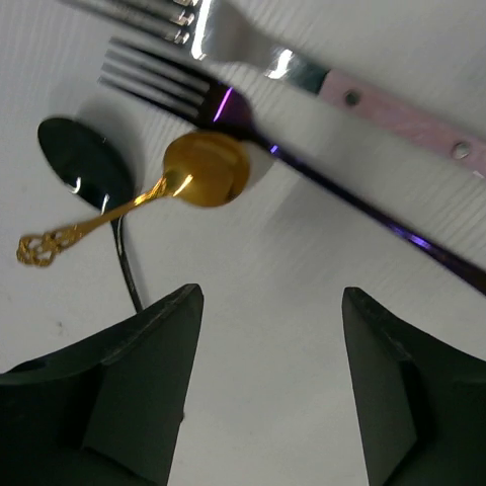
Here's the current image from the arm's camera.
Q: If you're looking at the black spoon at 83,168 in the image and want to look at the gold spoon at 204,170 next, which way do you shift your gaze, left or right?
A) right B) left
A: A
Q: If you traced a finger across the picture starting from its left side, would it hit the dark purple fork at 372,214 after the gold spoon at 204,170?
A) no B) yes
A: B
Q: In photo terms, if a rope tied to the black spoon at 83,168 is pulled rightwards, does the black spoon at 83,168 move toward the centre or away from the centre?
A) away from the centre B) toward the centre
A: B
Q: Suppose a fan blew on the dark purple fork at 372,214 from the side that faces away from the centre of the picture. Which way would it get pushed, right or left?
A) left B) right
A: A
